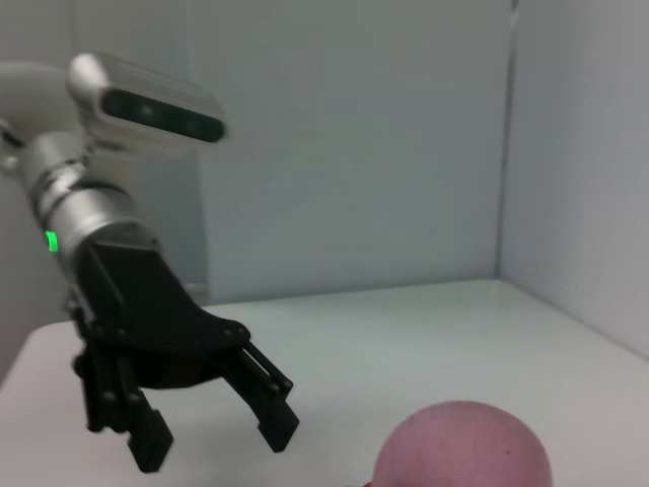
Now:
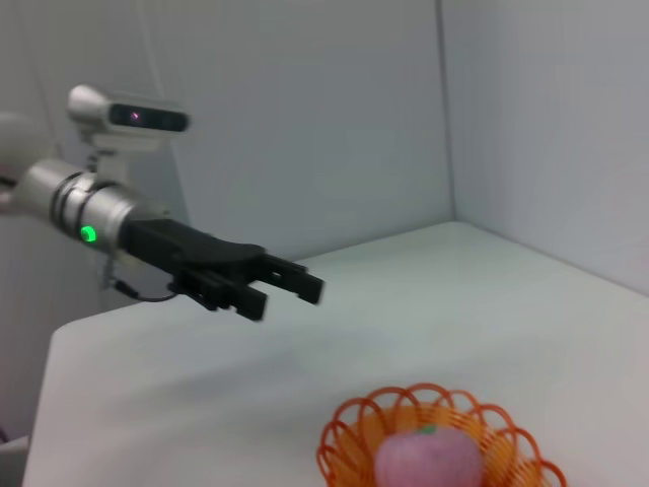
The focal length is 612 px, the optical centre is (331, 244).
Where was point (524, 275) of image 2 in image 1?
[575, 352]
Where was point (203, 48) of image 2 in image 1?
[249, 52]
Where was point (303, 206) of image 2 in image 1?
[332, 237]
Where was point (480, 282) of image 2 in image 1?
[521, 352]
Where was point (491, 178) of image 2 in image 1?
[546, 235]
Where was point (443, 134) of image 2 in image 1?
[497, 181]
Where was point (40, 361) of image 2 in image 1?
hidden
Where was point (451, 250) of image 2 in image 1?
[491, 310]
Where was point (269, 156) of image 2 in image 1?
[302, 178]
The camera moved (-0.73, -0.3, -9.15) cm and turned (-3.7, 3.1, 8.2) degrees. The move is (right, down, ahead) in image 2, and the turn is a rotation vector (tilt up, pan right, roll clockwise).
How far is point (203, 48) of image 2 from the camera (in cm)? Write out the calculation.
In image 1: (249, 52)
Lens distortion: small
Corrected for the turn = (249, 52) rotated by (3.7, -3.1, -8.2) degrees = (182, 22)
Parallax in y = 22 - 48 = -26 px
Pixels from centre = 22 - 244 = -222 px
Depth = (focal length * move down - pixels from centre * move ahead) / parallax = (612 * (-0.3) - (-222) * (-9.15)) / (-26) = (-183.6 - 2031.3) / (-26) = -2214.9 / (-26) = 85.2 cm
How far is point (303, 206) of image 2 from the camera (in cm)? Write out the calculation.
In image 1: (332, 237)
Lens distortion: small
Corrected for the turn = (332, 237) rotated by (3.7, -3.1, -8.2) degrees = (295, 200)
Parallax in x = 295 - 303 = -8 px, too small to triangulate
Estimated depth ≈ 95.2 cm
